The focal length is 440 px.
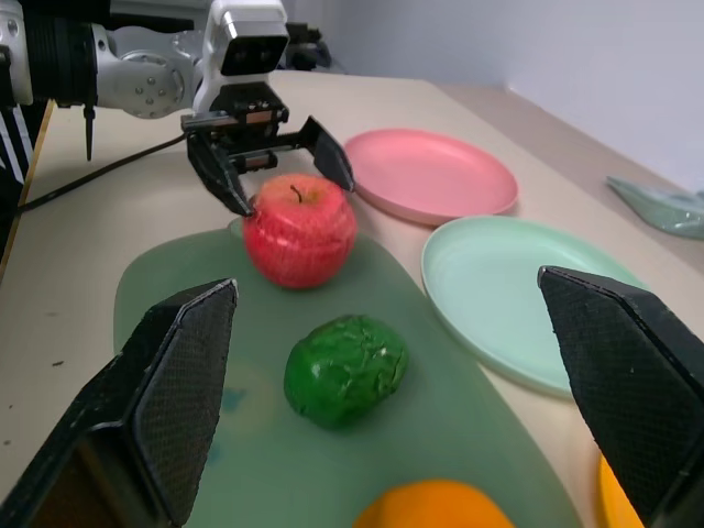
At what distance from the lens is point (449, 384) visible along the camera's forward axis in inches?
10.96

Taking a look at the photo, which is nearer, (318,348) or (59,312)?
(318,348)

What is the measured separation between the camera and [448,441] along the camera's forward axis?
0.247 metres

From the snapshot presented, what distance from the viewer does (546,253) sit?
40.0 centimetres

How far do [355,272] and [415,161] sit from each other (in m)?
0.239

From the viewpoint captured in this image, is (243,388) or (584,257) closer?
(243,388)

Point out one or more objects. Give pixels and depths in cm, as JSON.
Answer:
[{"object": "orange", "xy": [440, 507], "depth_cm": 17.2}]

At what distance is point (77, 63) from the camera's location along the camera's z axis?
0.297m

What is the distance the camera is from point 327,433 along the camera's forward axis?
23.8cm

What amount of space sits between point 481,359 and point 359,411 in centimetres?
11.0

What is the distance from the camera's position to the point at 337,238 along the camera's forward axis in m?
0.291

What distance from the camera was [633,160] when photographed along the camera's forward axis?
616mm

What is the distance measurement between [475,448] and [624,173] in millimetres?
522

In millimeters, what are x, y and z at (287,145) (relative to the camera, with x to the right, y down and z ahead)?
(-47, -94, 347)

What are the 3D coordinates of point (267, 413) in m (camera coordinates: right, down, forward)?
(-0.044, 0.084, 0.242)

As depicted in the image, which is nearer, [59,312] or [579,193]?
[59,312]

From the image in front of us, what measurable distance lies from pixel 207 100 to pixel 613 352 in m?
0.311

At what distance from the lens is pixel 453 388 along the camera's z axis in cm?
27.6
